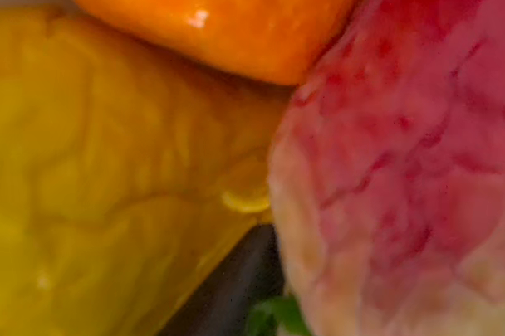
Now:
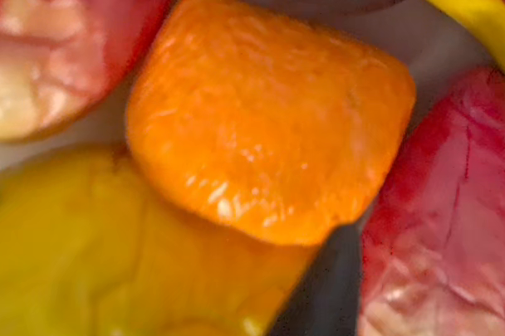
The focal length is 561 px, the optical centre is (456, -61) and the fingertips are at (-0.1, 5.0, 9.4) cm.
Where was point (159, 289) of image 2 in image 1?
[116, 160]
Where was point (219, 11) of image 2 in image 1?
out of view
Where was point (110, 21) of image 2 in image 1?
out of view
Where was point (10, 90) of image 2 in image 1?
out of view
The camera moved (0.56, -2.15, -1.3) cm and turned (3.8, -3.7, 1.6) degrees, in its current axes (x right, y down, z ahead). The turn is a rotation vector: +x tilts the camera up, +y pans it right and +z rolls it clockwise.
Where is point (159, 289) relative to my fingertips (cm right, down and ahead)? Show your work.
In image 1: (116, 160)
Lens distortion: small, but non-square pixels can throw off triangulation
Depth ≈ 9.5 cm
Right of the camera ≈ -5.1 cm
Down from the camera ≈ 5.6 cm
From the fingertips = (right, down, depth) - fingertips = (-5.1, 5.6, 9.5) - (-0.1, 5.0, 9.4) = (-5.0, 0.6, 0.1) cm
Between the fingers? maybe
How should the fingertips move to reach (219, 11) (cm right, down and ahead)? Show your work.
In image 1: out of view, so can't triangulate
Depth ≈ 10.6 cm
Right of the camera = (x - centre x) · depth / focal length = (219 - 456) · 10.6 / 561 = -4.5 cm
Down from the camera = (y - centre y) · depth / focal length = (11 - (-61)) · 10.6 / 561 = 1.4 cm
From the fingertips = (right, down, depth) - fingertips = (-4.5, 1.4, 10.6) - (-0.1, 5.0, 9.4) = (-4.4, -3.6, 1.2) cm
Between the fingers? no
